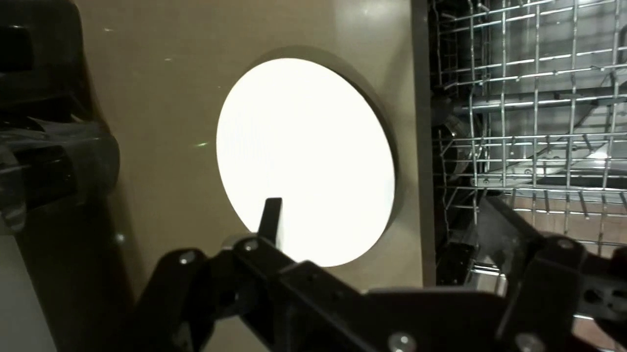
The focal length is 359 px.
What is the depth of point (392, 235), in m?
0.326
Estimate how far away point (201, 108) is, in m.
0.414
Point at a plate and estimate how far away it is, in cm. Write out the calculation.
Pixel: (308, 146)
Endpoints: (222, 105), (391, 215)
Size in the image = sqrt((391 - 222)**2 + (215 - 105)**2) = 202 px
True size ~ 19.8 cm
Depth = focal length * true size / size in the image = 359 * 19.8 / 202 = 35.2 cm
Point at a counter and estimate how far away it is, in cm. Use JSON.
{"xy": [156, 73], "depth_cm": 43.9}
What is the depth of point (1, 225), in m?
0.462
